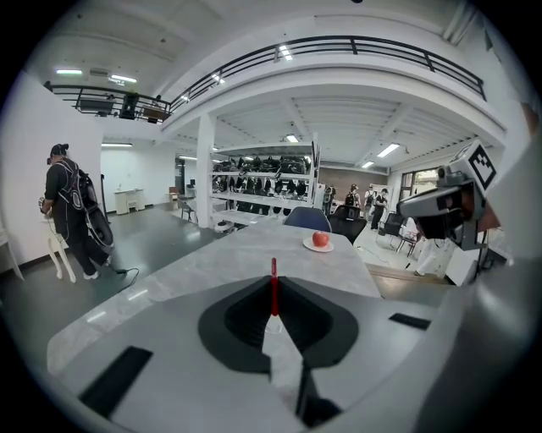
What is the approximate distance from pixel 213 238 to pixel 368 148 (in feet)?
15.877

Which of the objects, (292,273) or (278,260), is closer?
(292,273)

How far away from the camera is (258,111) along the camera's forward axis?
231.5 cm

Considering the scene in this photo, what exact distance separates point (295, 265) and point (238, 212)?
8.158ft

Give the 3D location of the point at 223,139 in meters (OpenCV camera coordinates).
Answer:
(-1.797, -2.713, 3.993)

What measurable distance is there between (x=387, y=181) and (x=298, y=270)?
5805mm

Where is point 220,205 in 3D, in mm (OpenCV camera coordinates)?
(-1378, -282, 3175)

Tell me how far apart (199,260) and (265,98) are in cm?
226.3

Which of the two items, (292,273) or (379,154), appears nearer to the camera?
(292,273)

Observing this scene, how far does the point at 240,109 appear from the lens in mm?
2235

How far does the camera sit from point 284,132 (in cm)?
330.6

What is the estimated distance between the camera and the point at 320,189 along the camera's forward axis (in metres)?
5.562

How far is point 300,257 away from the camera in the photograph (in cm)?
50.5

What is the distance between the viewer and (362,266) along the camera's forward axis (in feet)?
1.421

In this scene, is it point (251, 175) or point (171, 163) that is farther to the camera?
point (171, 163)

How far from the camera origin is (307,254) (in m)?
0.524

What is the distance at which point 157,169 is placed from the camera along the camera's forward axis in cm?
361.7
